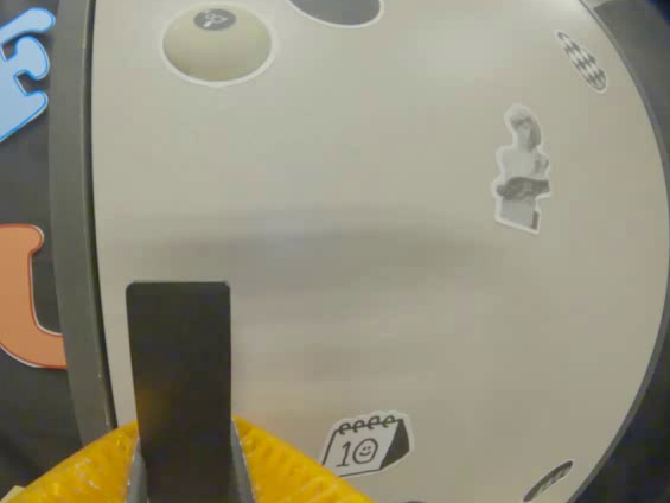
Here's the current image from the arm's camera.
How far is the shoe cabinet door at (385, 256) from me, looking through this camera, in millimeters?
152 mm.
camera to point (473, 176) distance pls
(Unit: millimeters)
162 mm.
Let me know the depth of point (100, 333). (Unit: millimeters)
128 mm.
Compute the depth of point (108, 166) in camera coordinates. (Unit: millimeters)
128 mm.
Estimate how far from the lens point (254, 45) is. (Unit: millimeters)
140 mm.
